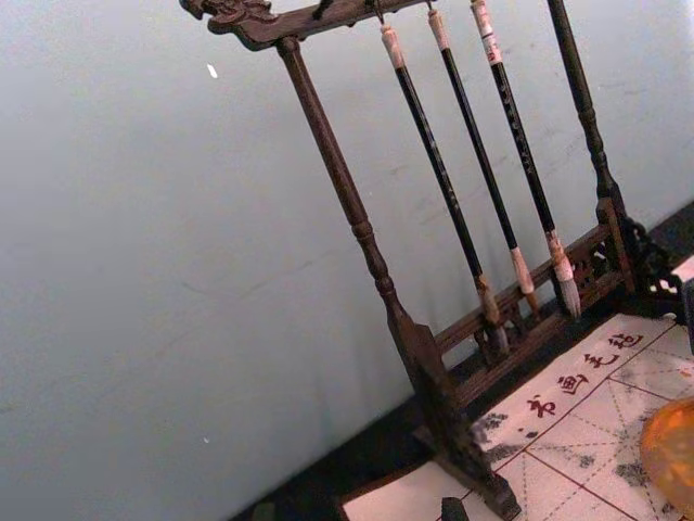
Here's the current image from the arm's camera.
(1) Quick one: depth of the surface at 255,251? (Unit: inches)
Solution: Estimated at 13.8 inches.
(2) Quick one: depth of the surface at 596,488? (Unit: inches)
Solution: Estimated at 8.4 inches.
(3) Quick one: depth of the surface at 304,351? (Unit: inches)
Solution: Estimated at 14.7 inches.
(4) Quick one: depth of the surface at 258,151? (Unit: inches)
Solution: Estimated at 13.5 inches.
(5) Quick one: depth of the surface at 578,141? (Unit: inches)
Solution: Estimated at 18.4 inches.
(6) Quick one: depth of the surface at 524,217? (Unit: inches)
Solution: Estimated at 17.7 inches.
